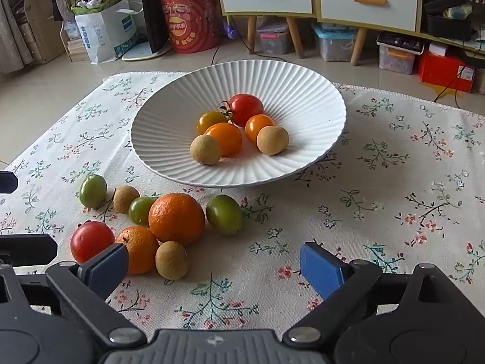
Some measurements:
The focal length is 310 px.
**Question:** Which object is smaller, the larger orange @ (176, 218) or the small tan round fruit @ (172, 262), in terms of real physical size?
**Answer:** The small tan round fruit

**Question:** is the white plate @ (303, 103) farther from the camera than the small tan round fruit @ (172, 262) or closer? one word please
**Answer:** Farther

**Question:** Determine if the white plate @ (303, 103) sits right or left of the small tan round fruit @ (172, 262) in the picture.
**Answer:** Right

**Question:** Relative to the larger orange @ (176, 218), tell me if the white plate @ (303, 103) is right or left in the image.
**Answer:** Right

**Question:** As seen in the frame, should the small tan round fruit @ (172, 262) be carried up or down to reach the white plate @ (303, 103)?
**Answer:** Up

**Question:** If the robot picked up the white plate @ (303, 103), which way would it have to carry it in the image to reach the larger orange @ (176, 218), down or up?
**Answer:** Down

